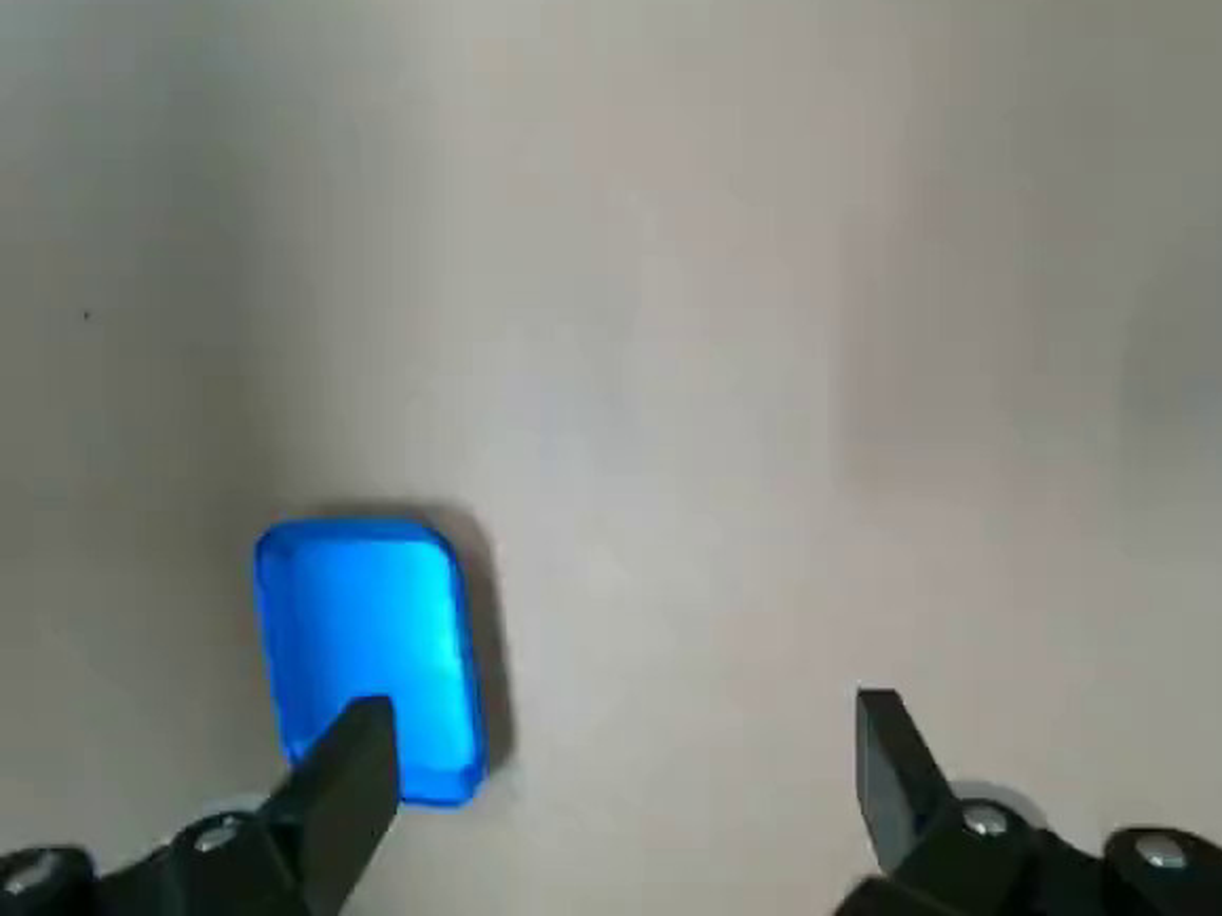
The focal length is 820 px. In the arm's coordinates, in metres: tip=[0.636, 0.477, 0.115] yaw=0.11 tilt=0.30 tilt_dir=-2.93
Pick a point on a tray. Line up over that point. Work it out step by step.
Tray: at (372, 653)
Where the gripper would land: (755, 536)
Error right in the image ≈ -0.144 m
Error up in the image ≈ -0.056 m
Image right, in the arm's axes = (cos(yaw), sin(yaw)) = (cos(0.11), sin(0.11)) = (0.994, 0.110)
Image up, in the arm's axes = (-sin(yaw), cos(yaw)) = (-0.110, 0.994)
Move = error right × image right + error up × image up = -0.144 × (0.994, 0.110) + (-0.056) × (-0.110, 0.994) = (-0.137, -0.072) m
New position = tip + move = (0.636, 0.477) + (-0.137, -0.072) = (0.499, 0.405) m
Distance to move = √((-0.137)² + (-0.072)²) = 0.155 m
Lined up to begin with (within 0.02 m)? 0.155 ≥ 0.02, so no
